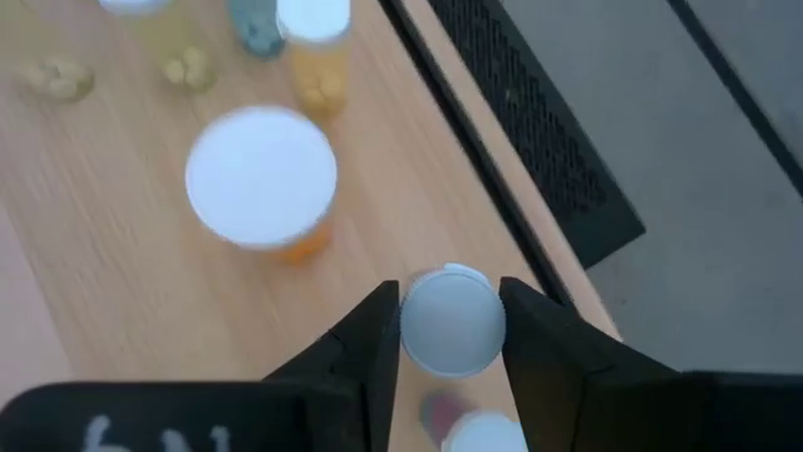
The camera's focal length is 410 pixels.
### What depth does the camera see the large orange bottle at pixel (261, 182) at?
About 12.2 cm.

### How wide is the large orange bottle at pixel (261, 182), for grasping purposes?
About 4.4 cm.

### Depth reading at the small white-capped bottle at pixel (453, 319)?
About 9.9 cm.

